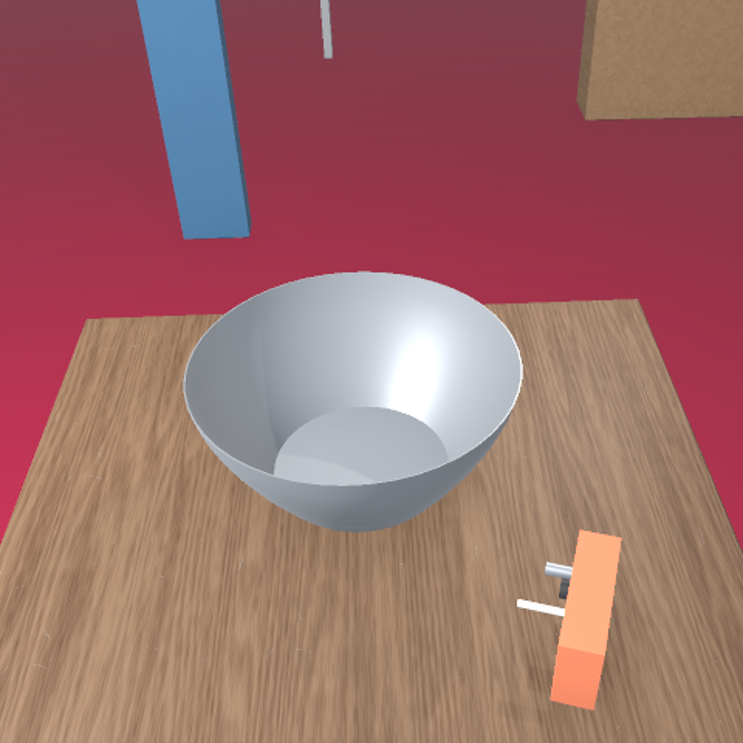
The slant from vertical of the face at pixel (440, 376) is 31°.
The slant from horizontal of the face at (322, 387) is 57°.
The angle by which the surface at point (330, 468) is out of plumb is 90°.
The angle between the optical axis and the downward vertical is 51°.
